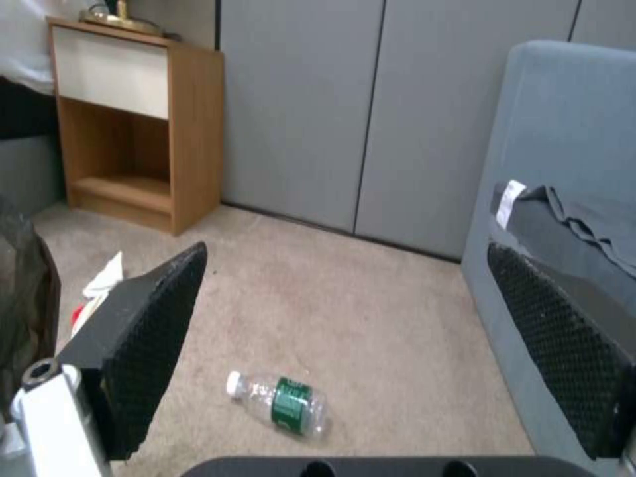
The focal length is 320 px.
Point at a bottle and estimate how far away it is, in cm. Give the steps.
Pixel: (277, 399)
Edge pixels: (226, 382), (325, 418)
Size in pixels = sqrt((325 - 226)^2 + (418 - 382)^2) = 105 px
Actual size: about 18.1 cm
Depth = focal length * actual size / size in pixels = 320 * 18.1 / 105 = 55.2 cm
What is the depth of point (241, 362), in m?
0.638
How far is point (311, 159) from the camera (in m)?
1.204
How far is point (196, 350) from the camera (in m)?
0.638
